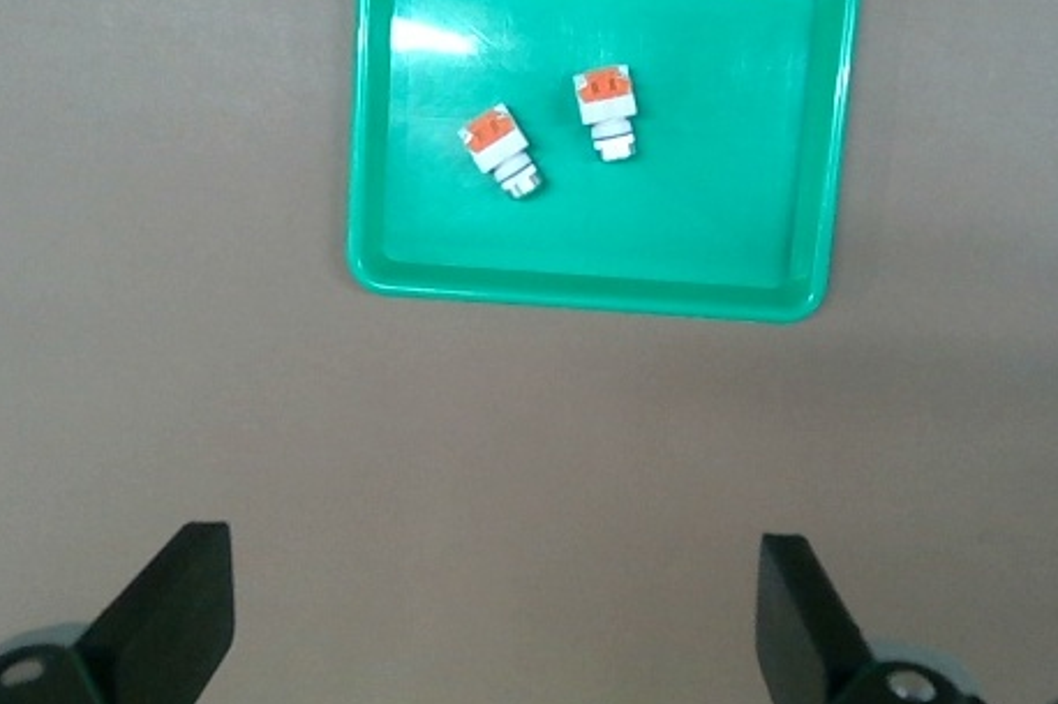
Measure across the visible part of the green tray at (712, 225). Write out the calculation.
True size ≈ 33.8 cm
Edges: (353, 106), (840, 140)
Size in the image = √((840 − 353)² + (140 − 106)²) = 488 px
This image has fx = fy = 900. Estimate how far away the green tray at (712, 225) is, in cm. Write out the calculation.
Distance from the camera = focal length × true size / size in the image = 900 × 33.8 / 488 = 62.3 cm
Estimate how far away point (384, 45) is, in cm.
62.6
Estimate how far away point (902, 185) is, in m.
0.645
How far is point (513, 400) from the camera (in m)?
0.669
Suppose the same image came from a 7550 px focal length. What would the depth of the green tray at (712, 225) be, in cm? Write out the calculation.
Distance from the camera = focal length × true size / size in the image = 7550 × 33.8 / 488 = 522.9 cm
